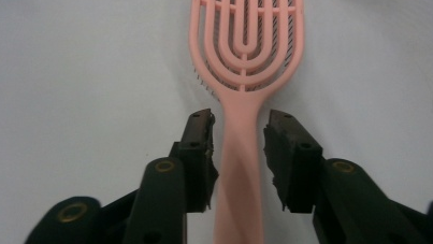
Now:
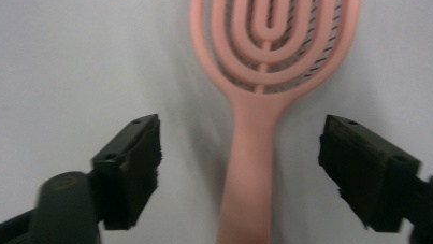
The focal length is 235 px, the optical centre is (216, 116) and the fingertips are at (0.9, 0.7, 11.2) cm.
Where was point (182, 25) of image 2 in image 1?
[181, 53]
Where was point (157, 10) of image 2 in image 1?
[163, 43]
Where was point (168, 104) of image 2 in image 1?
[173, 111]
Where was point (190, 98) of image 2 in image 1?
[189, 105]
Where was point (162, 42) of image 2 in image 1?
[167, 65]
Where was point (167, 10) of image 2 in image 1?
[170, 43]
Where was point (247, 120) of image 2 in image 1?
[234, 112]
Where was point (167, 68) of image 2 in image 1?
[172, 84]
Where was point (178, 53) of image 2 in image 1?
[180, 73]
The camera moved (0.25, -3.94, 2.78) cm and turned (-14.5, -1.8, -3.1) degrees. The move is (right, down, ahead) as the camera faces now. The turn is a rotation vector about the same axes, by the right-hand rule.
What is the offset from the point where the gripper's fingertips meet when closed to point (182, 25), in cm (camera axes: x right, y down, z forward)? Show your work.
Match in image 1: (181, 53)
Lens distortion: small
With the camera's turn undone = (181, 53) rotated by (14.5, 1.8, 3.1) degrees = (191, -18)
Disparity in y = -18 − 25 = -43 px
Pixels from centre = -18 − 116 = -134 px
Depth = (focal length × move down − pixels from centre × move ahead) ÷ disparity = (235 × (-3.94) − (-134) × 2.78) ÷ (-43) = (-925.9 − (-372.52)) ÷ (-43) = -553.38 ÷ (-43) = 12.9 cm
Right of the camera = (x − centre x) × depth ÷ focal length = (182 − 216) × 12.9 ÷ 235 = -1.9 cm
Down from the camera = (y − centre y) × depth ÷ focal length = (25 − 116) × 12.9 ÷ 235 = -5.0 cm
From the fingertips = (right, down, depth) − fingertips = (-1.9, -5.0, 12.9) − (0.9, 0.7, 11.2) = (-2.8, -5.7, 1.7) cm
If I closed now, would that point be between the fingertips? no
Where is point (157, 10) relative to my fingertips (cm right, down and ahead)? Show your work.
Match in image 1: (163, 43)
Lens distortion: small
With the camera's turn undone = (163, 43) rotated by (14.5, 1.8, 3.1) degrees = (171, -32)
Disparity in y = -32 − 10 = -42 px
Pixels from centre = -32 − 116 = -148 px
Depth = (focal length × move down − pixels from centre × move ahead) ÷ disparity = (235 × (-3.94) − (-148) × 2.78) ÷ (-42) = (-925.9 − (-411.44)) ÷ (-42) = -514.46 ÷ (-42) = 12.2 cm
Right of the camera = (x − centre x) × depth ÷ focal length = (157 − 216) × 12.2 ÷ 235 = -3.1 cm
Down from the camera = (y − centre y) × depth ÷ focal length = (10 − 116) × 12.2 ÷ 235 = -5.5 cm
From the fingertips = (right, down, depth) − fingertips = (-3.1, -5.5, 12.2) − (0.9, 0.7, 11.2) = (-4.0, -6.2, 1.0) cm
If I closed now, would that point be between the fingertips? no
